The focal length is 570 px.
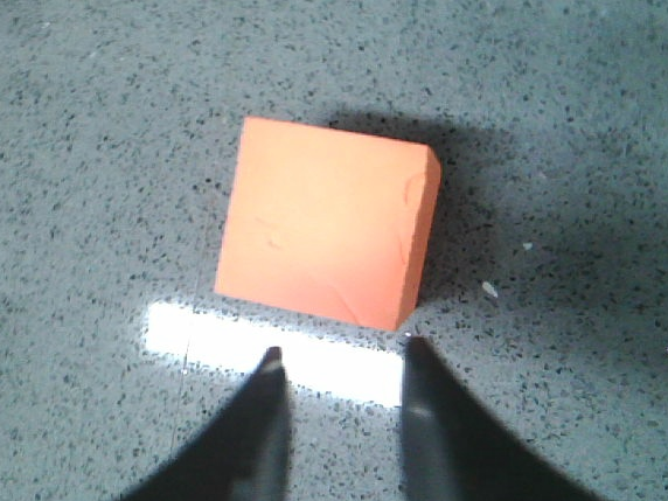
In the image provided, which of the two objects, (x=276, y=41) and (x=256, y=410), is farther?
(x=276, y=41)

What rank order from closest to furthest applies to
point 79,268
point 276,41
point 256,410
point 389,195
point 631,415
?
point 256,410, point 389,195, point 631,415, point 276,41, point 79,268

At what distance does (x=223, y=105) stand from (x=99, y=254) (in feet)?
0.291

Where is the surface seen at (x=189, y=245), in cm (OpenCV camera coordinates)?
(-6.4, -0.2, 25.7)

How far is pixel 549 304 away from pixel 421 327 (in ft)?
0.166

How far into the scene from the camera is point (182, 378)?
0.258 meters

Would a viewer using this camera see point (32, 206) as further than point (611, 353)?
Yes

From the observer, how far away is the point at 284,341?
248 mm

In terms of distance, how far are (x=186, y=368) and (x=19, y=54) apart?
16.8 centimetres

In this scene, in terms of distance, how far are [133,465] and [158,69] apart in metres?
0.178

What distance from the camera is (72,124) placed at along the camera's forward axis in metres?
0.268

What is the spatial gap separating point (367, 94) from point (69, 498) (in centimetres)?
22.6

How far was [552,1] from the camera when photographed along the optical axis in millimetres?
222

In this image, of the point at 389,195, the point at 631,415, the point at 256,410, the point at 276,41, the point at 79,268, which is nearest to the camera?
the point at 256,410

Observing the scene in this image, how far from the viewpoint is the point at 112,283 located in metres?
0.265

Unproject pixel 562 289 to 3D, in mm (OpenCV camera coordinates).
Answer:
(88, 15, 223)

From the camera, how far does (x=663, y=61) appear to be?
21.3cm

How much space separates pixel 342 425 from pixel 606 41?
0.185 m

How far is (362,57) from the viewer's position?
23.9cm

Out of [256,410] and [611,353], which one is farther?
[611,353]

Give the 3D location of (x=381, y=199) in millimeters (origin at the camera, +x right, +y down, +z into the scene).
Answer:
(15, -16, 178)

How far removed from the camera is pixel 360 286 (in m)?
0.180

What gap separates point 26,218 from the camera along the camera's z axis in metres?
0.274
